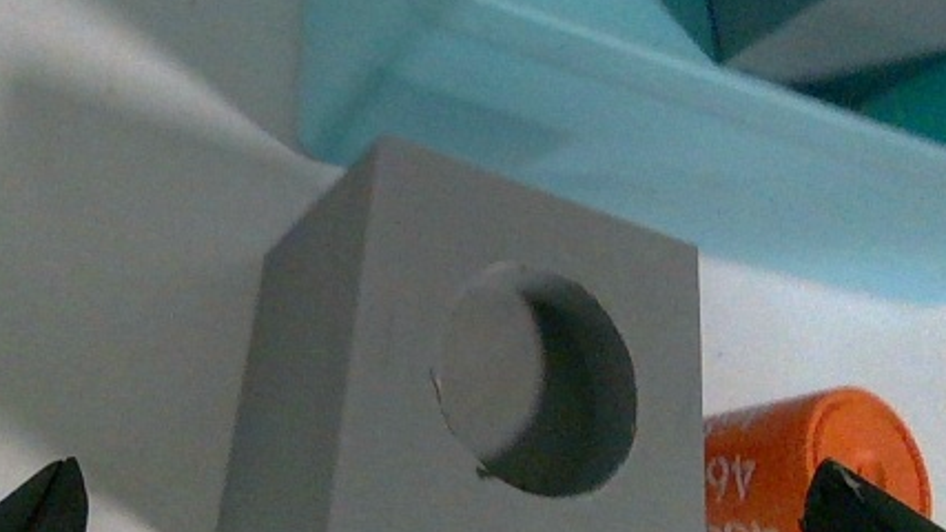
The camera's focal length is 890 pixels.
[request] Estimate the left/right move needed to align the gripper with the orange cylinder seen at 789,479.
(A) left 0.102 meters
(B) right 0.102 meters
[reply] B
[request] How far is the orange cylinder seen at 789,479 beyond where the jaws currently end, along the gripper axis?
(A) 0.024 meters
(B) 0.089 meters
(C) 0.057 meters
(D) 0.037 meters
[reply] B
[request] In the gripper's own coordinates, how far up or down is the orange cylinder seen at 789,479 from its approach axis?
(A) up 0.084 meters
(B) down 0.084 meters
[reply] B
